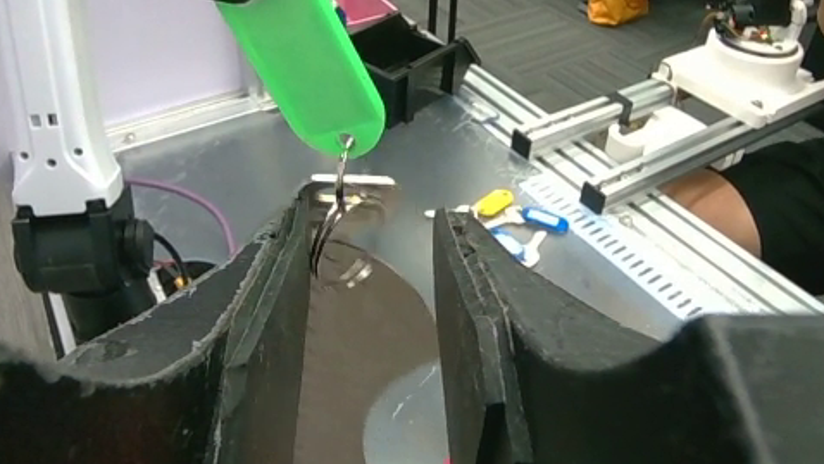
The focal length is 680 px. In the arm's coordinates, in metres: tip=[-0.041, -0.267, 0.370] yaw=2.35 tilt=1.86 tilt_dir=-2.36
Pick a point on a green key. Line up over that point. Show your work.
Green key: at (290, 31)
Spot straight below the gripper: (374, 221)
Gap right in the picture ≈ -0.015 m
Gap up in the picture ≈ 0.001 m
Picture right, in the arm's axes = (cos(yaw), sin(yaw)) = (cos(2.35), sin(2.35)) = (-0.703, 0.711)
Picture up, in the arm's axes = (-sin(yaw), cos(yaw)) = (-0.711, -0.703)
Move = gap right × picture right + gap up × picture up = -0.015 × (-0.703, 0.711) + 0.001 × (-0.711, -0.703) = (0.010, -0.011) m
Goal = tip + move = (-0.041, -0.267) + (0.010, -0.011) = (-0.031, -0.278) m
Distance to move = √(0.010² + (-0.011)²) = 0.015 m
Lined up before moving (within 0.02 m)? 0.015 < 0.02, so yes
